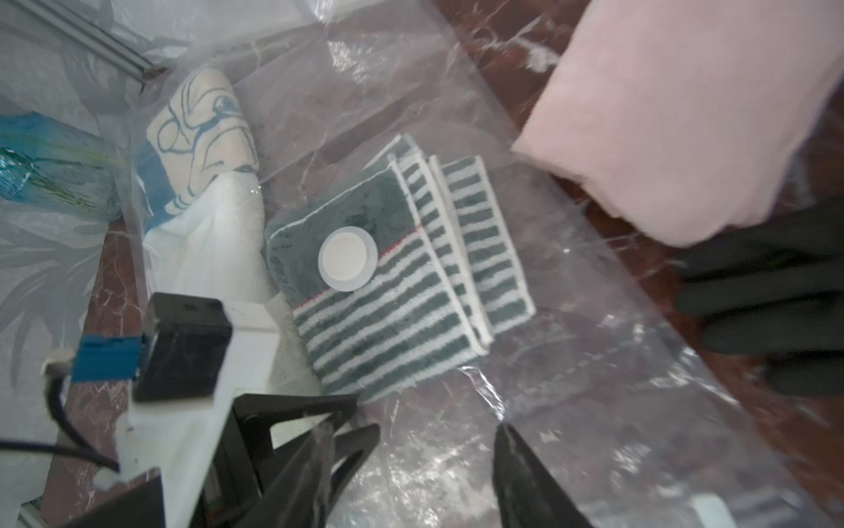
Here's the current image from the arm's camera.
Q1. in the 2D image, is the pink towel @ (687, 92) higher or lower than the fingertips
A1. higher

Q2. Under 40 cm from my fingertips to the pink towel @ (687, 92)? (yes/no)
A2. yes

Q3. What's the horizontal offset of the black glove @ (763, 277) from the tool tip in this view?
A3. 20.9 cm to the right

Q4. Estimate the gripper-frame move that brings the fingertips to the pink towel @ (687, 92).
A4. 18.3 cm to the right, then 9.6 cm up, then 16.7 cm forward

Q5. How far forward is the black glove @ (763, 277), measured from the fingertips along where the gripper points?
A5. about 9.5 cm

